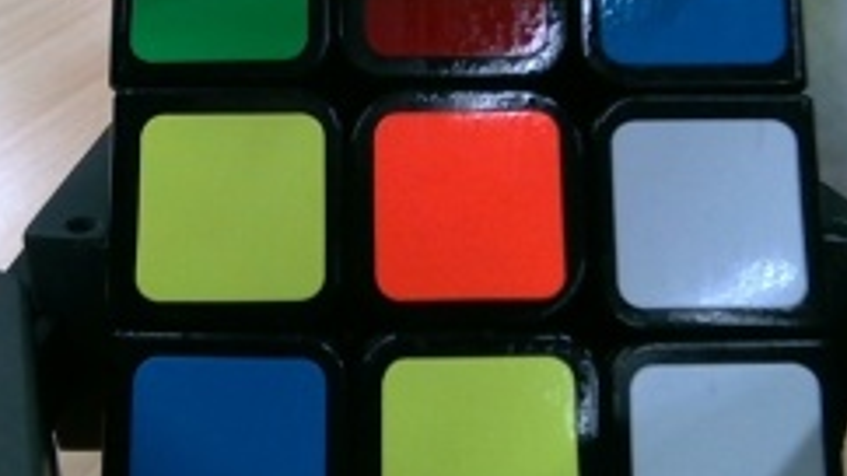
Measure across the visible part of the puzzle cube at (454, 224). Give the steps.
Physical span ≈ 6.3 cm
Endpoints: (113, 224), (813, 224)
Apparent span = 813 - 113 = 700 px
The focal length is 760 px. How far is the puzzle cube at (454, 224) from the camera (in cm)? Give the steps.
Depth = focal length × physical span / apparent span = 760 × 6.3 / 700 = 6.8 cm
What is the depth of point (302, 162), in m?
0.070
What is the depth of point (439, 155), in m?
0.070
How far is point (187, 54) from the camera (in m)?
0.072
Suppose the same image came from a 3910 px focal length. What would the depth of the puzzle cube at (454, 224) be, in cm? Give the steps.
Depth = focal length × physical span / apparent span = 3910 × 6.3 / 700 = 35.2 cm
